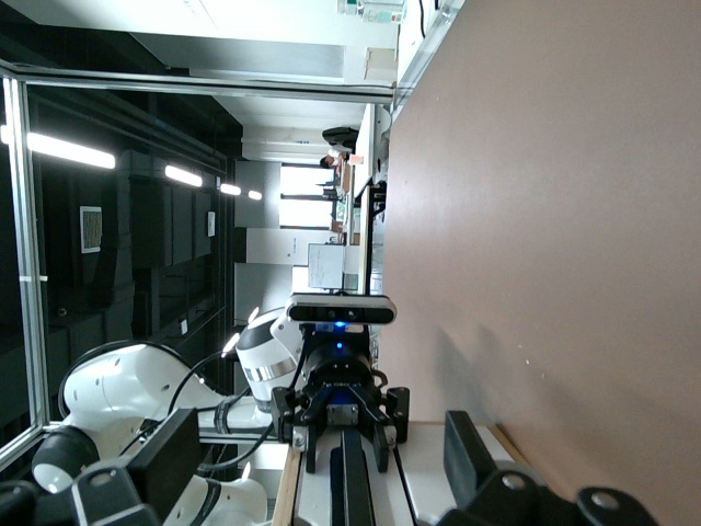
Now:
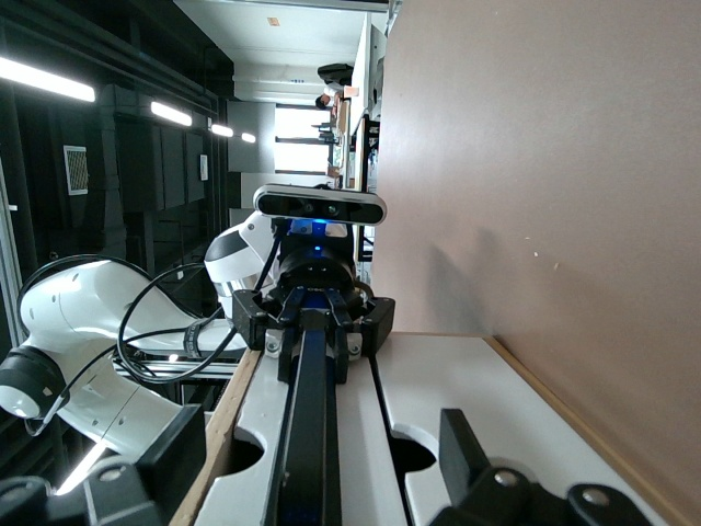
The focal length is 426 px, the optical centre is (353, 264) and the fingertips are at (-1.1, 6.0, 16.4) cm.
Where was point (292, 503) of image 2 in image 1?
out of view
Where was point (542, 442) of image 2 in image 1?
out of view
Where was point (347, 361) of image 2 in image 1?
[387, 453]
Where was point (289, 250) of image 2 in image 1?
[314, 346]
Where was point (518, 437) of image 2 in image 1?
out of view
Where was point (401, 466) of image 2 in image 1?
out of view
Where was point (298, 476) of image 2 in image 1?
out of view
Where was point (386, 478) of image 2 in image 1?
out of view
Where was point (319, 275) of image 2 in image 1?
[342, 371]
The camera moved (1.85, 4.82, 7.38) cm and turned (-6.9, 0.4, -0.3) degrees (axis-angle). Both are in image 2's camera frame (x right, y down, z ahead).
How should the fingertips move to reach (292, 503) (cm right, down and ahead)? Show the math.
Same point in image 1: out of view, so can't triangulate
Estimated depth ≈ 13.6 cm
Right of the camera = (x - centre x) * depth / focal length = (292 - 353) * 13.6 / 426 = -1.9 cm
Down from the camera = (y - centre y) * depth / focal length = (503 - 264) * 13.6 / 426 = 7.6 cm
Offset = (right, down, depth) - fingertips = (-1.9, 7.6, 13.6) - (-1.1, 6.0, 16.4) = (-0.8, 1.6, -2.8) cm
Between the fingers? maybe
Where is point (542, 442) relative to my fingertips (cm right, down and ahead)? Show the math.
Same point in image 1: out of view, so can't triangulate
Estimated depth ≈ 22.4 cm
Right of the camera ≈ 10.1 cm
Down from the camera ≈ 9.4 cm
Offset = (right, down, depth) - fingertips = (10.1, 9.4, 22.4) - (-1.1, 6.0, 16.4) = (11.2, 3.4, 6.0) cm
Between the fingers? no
